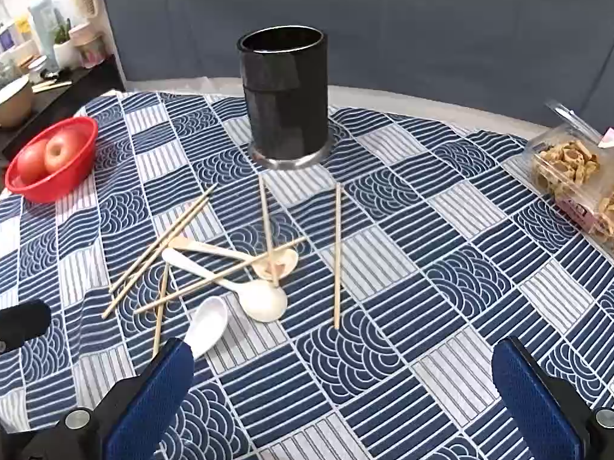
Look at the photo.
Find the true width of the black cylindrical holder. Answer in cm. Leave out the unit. 10.0
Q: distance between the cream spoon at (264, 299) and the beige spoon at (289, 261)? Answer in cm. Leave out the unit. 5.1
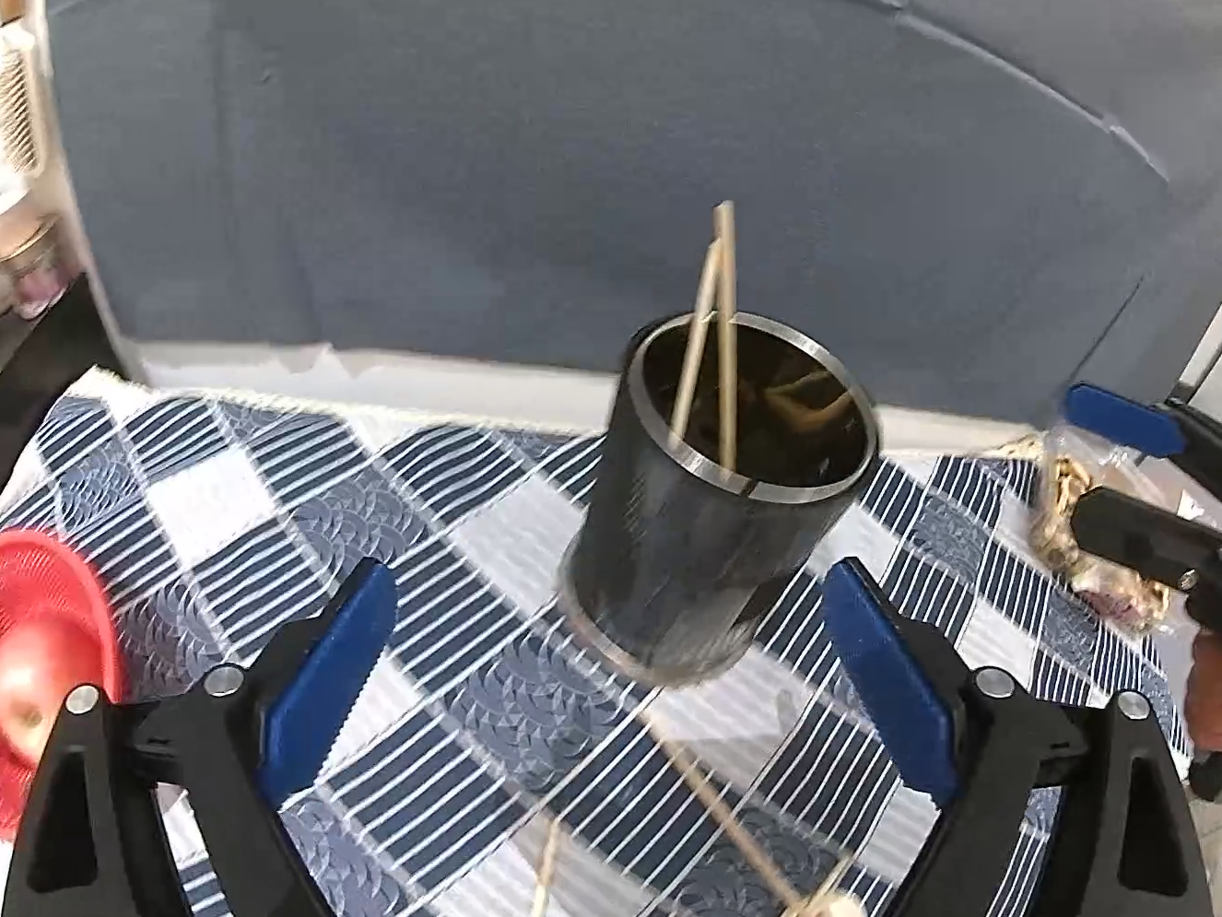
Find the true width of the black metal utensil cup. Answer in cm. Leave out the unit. 8.9
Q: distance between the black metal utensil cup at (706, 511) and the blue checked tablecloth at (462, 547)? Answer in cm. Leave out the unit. 18.2
